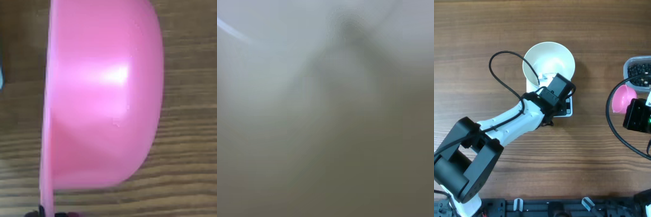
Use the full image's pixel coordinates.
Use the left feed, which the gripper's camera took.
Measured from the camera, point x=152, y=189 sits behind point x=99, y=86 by 26.6 cm.
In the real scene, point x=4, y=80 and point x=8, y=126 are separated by 4.2 cm, point to point.
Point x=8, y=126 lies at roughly 37.0 cm from the camera.
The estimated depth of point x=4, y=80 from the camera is 37.0 cm.
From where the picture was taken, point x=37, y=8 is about 36.6 cm away.
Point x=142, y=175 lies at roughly 35.3 cm from the camera.
